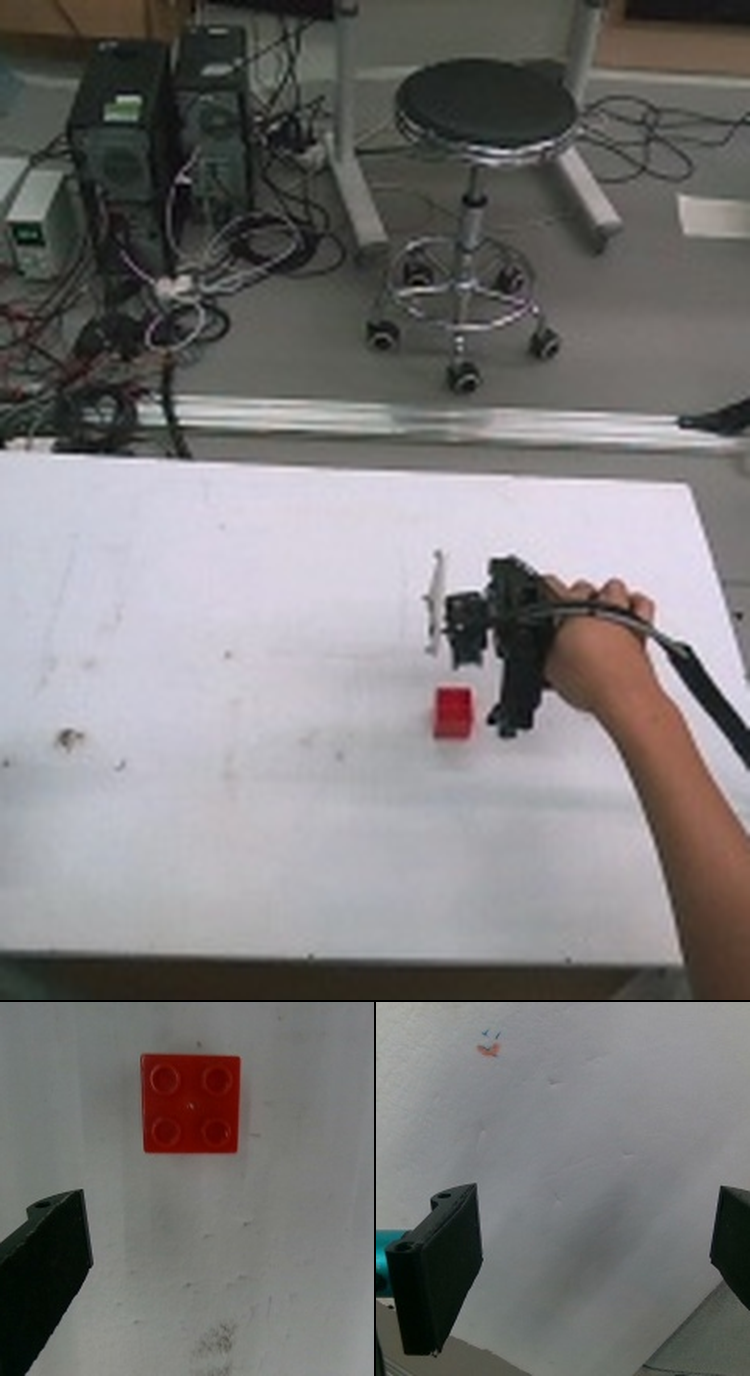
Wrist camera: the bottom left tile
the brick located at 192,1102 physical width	3.6 centimeters
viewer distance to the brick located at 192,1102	12.7 centimeters
